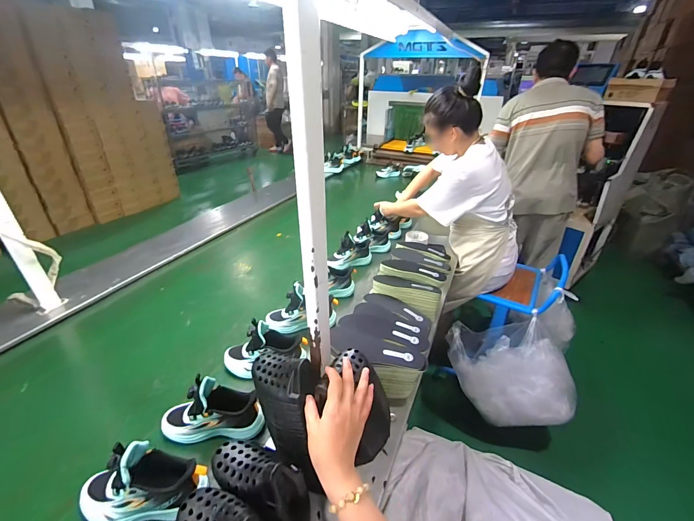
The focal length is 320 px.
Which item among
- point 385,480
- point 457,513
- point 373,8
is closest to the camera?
point 385,480

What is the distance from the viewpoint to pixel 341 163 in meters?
2.330

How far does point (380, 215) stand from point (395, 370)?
2.846 ft

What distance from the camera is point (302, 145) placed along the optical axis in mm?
367

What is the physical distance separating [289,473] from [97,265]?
1091 millimetres

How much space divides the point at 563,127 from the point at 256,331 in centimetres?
157.2

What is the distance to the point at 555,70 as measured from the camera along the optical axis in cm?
149.1

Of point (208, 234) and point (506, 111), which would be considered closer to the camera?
point (208, 234)

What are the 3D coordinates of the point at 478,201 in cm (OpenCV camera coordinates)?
(47.6, -21.2, 117.3)

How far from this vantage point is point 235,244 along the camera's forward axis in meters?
1.308

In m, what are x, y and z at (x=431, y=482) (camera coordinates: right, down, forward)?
(0.214, 0.563, 0.821)

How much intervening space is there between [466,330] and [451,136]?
745mm

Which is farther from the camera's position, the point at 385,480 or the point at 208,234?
the point at 208,234

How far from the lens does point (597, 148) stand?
141.3 centimetres

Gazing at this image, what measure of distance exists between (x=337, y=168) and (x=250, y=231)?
1.078 meters

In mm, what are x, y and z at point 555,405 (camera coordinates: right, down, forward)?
(717, 497, 1111)

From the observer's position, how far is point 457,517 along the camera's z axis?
30.17 inches

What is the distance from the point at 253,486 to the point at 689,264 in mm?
2460

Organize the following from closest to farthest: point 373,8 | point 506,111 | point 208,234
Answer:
point 208,234 → point 506,111 → point 373,8

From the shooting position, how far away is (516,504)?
2.598 feet

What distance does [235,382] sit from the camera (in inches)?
30.91

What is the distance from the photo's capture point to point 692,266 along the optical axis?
1777 millimetres

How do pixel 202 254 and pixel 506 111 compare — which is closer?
pixel 202 254
